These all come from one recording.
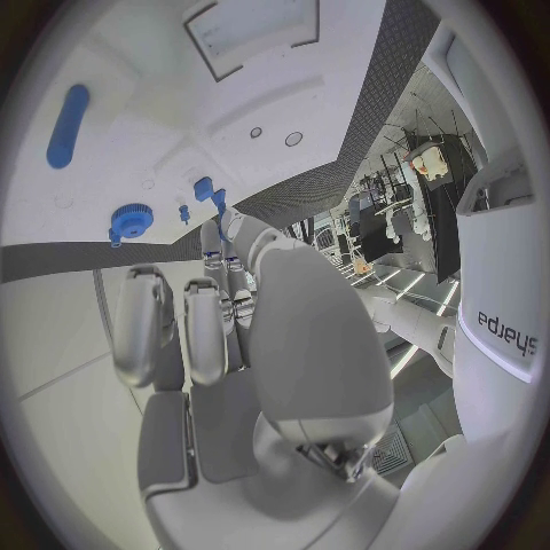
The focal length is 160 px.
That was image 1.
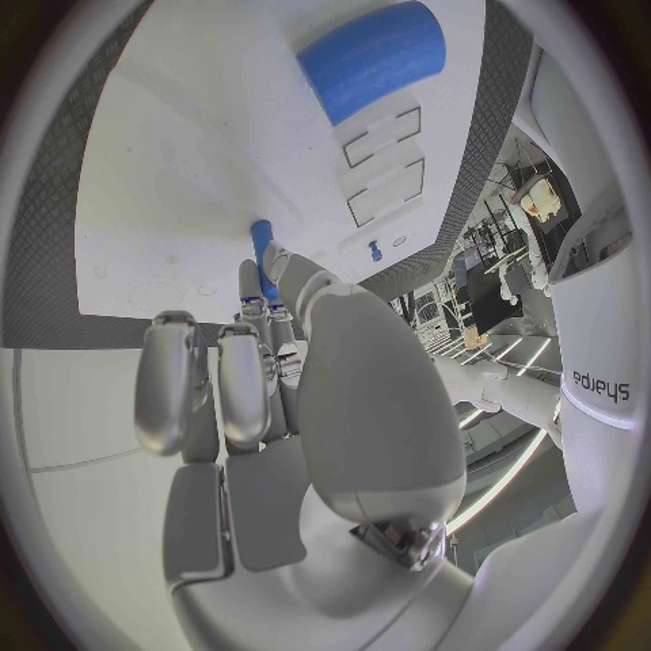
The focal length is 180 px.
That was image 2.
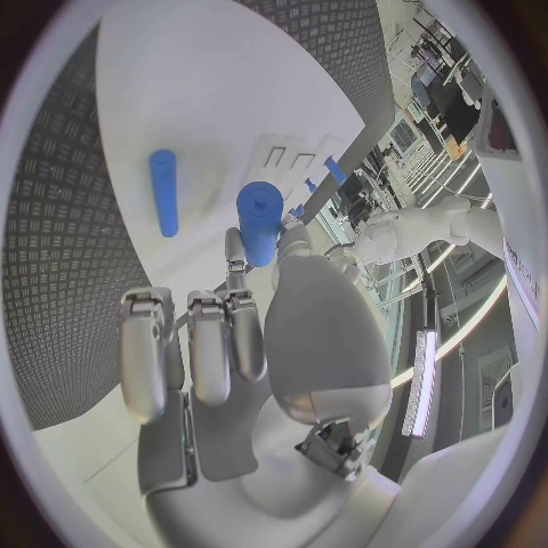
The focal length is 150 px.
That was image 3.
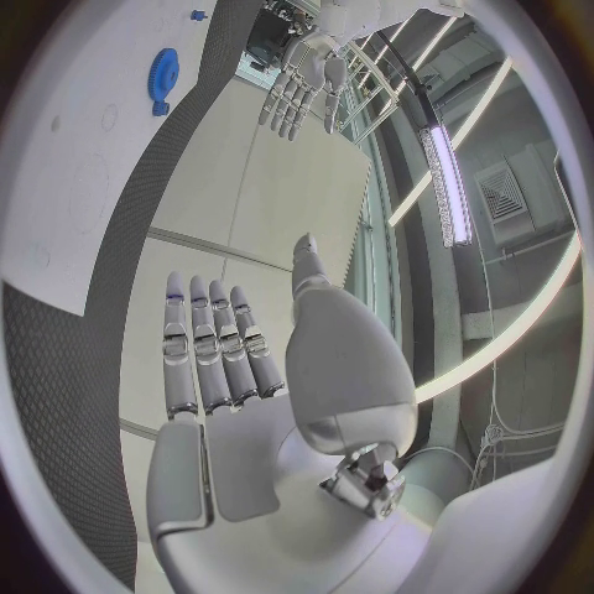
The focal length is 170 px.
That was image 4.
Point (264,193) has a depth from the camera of 96 cm.
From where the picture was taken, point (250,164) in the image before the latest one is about 13 cm away.
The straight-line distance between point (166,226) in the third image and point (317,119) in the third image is 17 cm.
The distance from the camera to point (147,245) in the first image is 27 cm.
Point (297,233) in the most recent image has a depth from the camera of 108 cm.
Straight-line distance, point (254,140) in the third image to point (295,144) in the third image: 6 cm.
